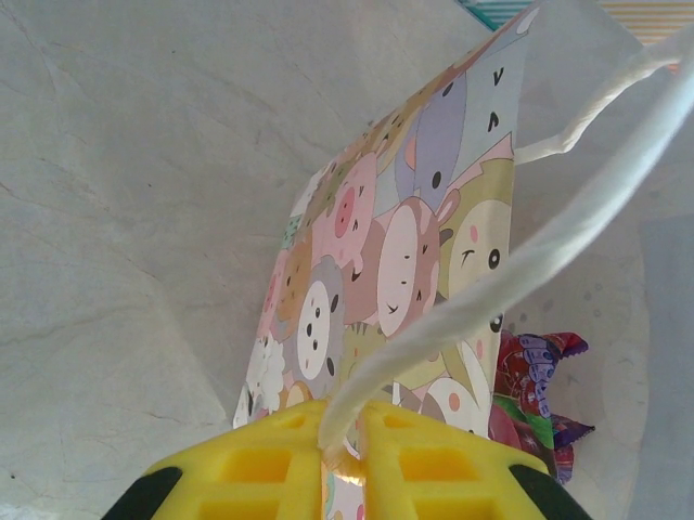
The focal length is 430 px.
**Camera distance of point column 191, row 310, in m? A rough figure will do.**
0.33

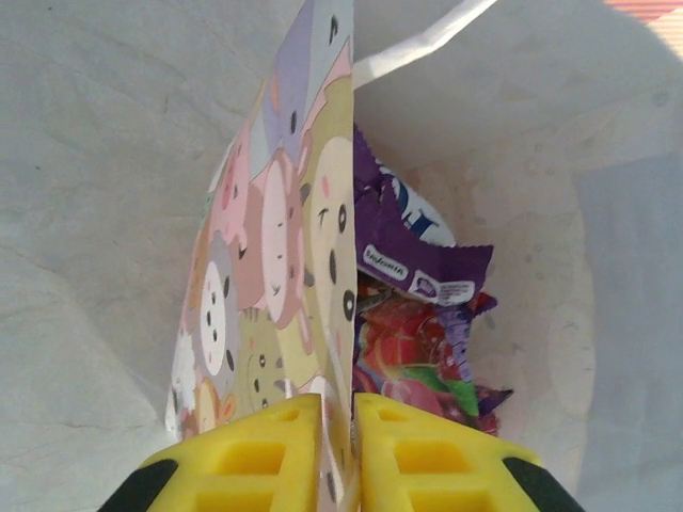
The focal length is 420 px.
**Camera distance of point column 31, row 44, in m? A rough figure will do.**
0.27

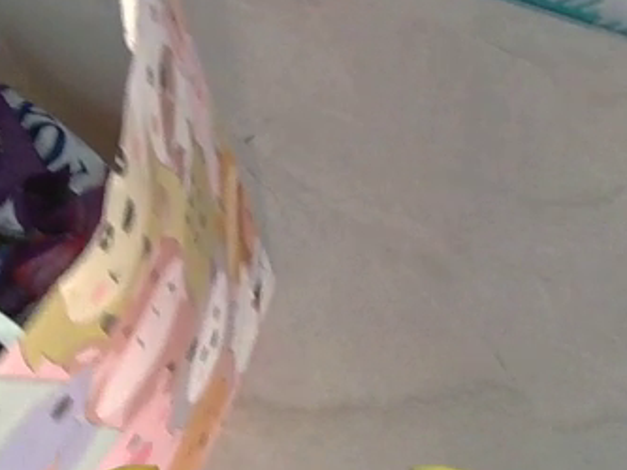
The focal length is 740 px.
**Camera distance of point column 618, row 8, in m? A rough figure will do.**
0.53

